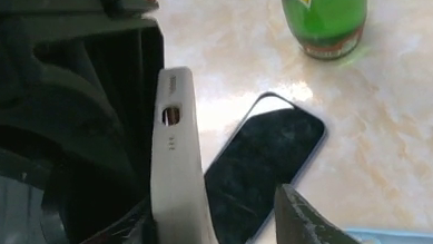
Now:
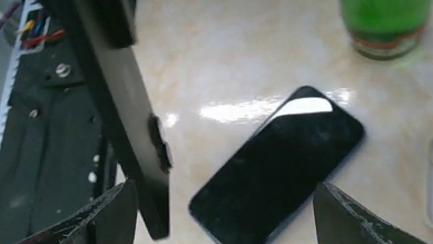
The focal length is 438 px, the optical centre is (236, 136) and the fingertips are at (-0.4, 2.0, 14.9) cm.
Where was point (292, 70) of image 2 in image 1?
[251, 80]
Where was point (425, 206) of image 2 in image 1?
[385, 185]
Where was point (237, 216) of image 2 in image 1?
[222, 219]
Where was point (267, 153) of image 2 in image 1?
[241, 159]
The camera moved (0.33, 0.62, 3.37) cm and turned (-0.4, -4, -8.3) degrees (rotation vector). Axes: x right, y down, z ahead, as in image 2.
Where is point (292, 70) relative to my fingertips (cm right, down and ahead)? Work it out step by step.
In image 1: (251, 80)
Lens distortion: small
With the camera's turn undone = (251, 80) rotated by (0.4, 4, 8.3) degrees = (290, 82)
Shift in y = 82 - 70 = 12 px
Pixels from centre = 82 - 136 = -54 px
Depth = (focal length * move down - pixels from centre * move ahead) / shift = (438 * 0.62 - (-54) * 3.37) / 12 = (271.56 - (-181.98)) / 12 = 453.54 / 12 = 37.8 cm
Right of the camera = (x - centre x) * depth / focal length = (292 - 236) * 37.8 / 438 = 4.8 cm
Down from the camera = (y - centre y) * depth / focal length = (70 - 136) * 37.8 / 438 = -5.7 cm
Offset = (right, down, depth) - fingertips = (4.8, -5.7, 37.8) - (-0.4, 2.0, 14.9) = (5.2, -7.7, 22.9) cm
If I closed now, would that point be between the fingertips? no
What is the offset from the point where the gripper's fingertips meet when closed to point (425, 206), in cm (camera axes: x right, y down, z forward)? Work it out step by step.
In image 1: (385, 185)
Lens distortion: small, but the parallax is too slight for a reliable depth
Estimated depth ~ 31.5 cm
Right of the camera = (x - centre x) * depth / focal length = (425 - 236) * 31.5 / 438 = 13.6 cm
Down from the camera = (y - centre y) * depth / focal length = (206 - 136) * 31.5 / 438 = 5.0 cm
Offset = (right, down, depth) - fingertips = (13.6, 5.0, 31.5) - (-0.4, 2.0, 14.9) = (14.0, 3.0, 16.6) cm
If I closed now, would that point be between the fingertips? no
